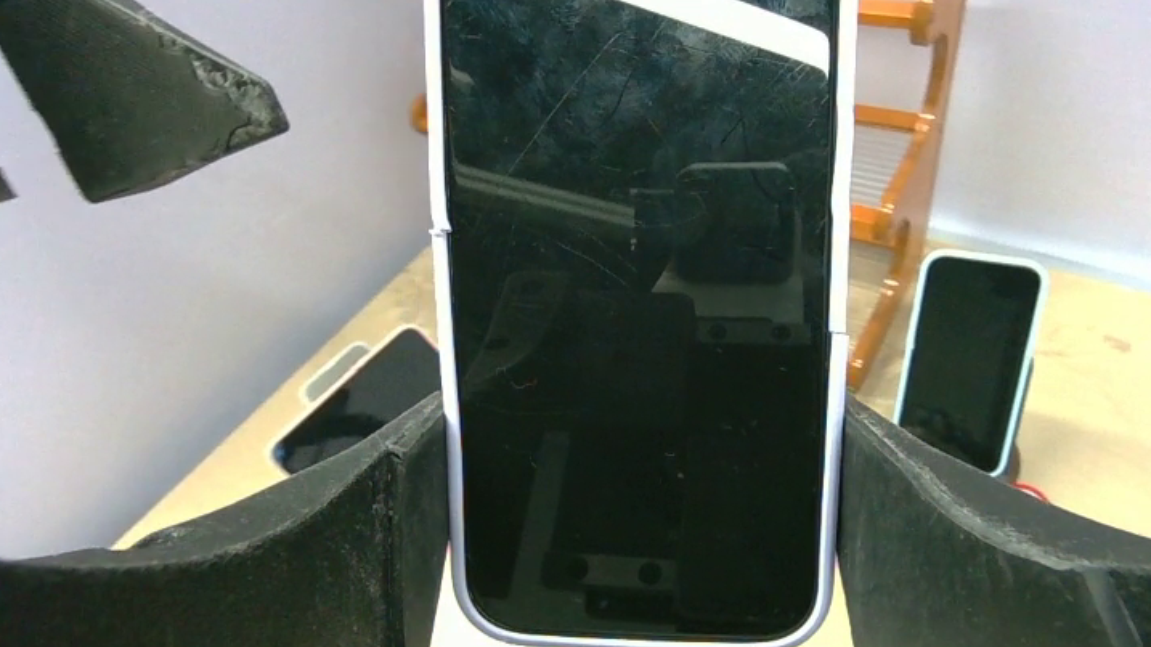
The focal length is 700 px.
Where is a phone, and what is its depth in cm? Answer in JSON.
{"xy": [639, 74], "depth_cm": 11.6}
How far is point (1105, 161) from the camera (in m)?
0.581
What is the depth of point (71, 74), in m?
0.178
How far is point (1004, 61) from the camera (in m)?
0.563
